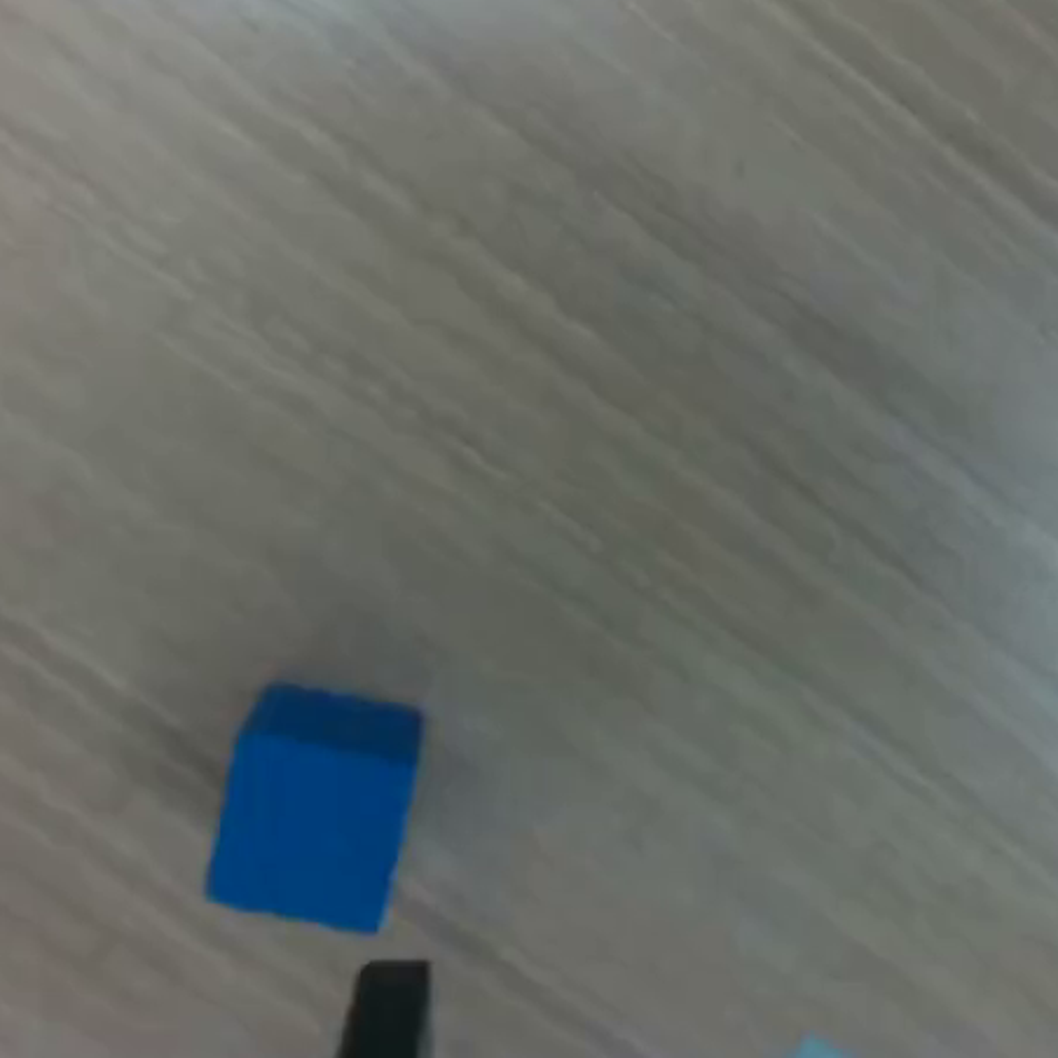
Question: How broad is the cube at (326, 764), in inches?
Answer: Roughly 1.0 in

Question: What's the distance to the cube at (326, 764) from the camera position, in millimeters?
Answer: Roughly 197 mm

